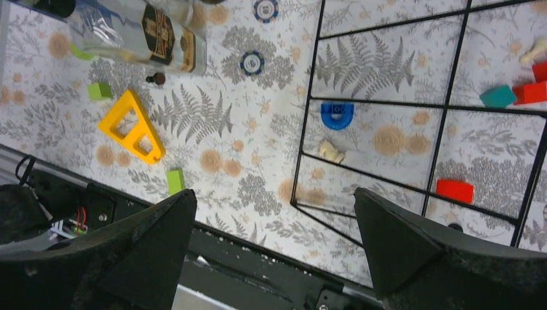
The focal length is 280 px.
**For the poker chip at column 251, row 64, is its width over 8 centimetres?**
Nope.

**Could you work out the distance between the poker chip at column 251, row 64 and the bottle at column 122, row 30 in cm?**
20.4 centimetres.

